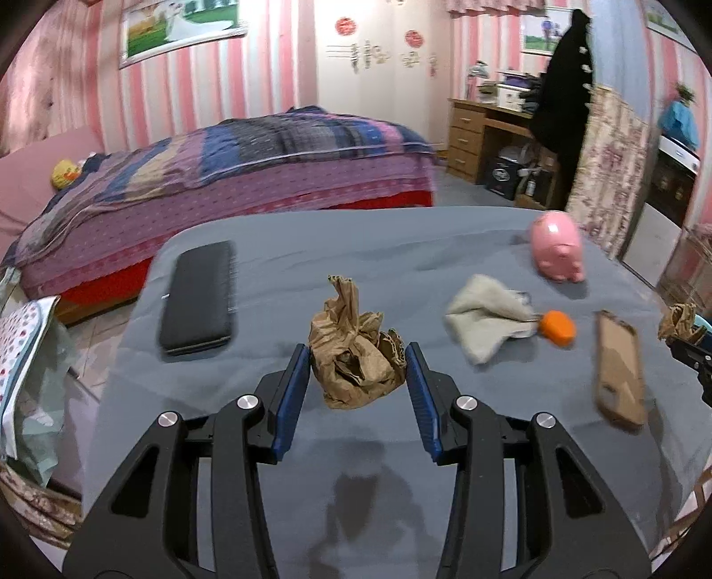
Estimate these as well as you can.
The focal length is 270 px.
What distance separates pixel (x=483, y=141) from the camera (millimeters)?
1897 millimeters
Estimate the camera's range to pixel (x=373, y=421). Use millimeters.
172 millimeters
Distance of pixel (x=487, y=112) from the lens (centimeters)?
173.3 centimeters
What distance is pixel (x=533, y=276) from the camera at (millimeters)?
293 millimeters
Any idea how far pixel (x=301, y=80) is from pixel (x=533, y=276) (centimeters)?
294.8 centimeters
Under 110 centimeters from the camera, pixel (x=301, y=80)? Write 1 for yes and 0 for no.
0
